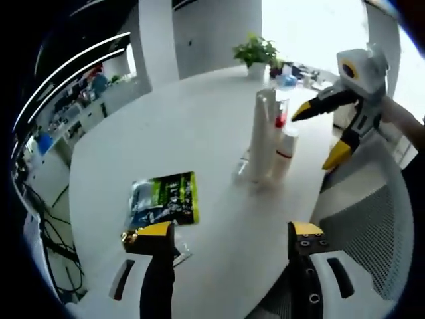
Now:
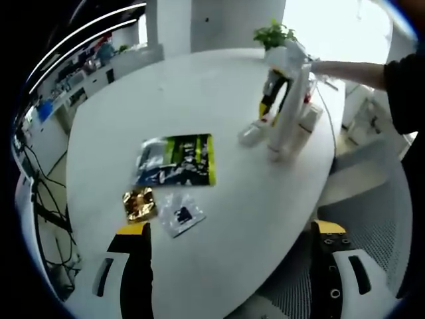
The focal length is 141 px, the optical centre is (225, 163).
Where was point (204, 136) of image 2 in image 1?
[187, 175]
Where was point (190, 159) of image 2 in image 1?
[175, 200]
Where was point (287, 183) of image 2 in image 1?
[273, 213]
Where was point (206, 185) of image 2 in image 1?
[191, 223]
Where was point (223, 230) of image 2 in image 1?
[209, 265]
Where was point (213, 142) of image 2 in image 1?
[195, 180]
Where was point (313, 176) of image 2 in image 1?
[302, 199]
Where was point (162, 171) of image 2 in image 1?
[151, 213]
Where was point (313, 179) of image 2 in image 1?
[302, 202]
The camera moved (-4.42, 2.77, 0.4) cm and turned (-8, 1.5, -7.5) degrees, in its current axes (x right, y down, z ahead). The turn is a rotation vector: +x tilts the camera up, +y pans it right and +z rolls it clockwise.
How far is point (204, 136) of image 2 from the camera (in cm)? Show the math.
Match in image 1: (187, 175)
Lens distortion: small
Corrected for the turn = (187, 175) rotated by (8, -1.5, 7.5) degrees = (183, 150)
Parallax in x = 183 - 204 = -21 px
Pixels from centre = 183 - 225 = -42 px
Depth = (focal length * move right - pixels from centre * move ahead) / parallax = (141 * (-4.42) - (-42) * 0.4) / (-21) = (-623.22 - (-16.8)) / (-21) = -606.42 / (-21) = 28.9 cm
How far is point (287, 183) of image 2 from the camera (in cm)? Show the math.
Match in image 1: (273, 213)
Lens distortion: too large to triangulate
Depth by eye ≈ 23.6 cm
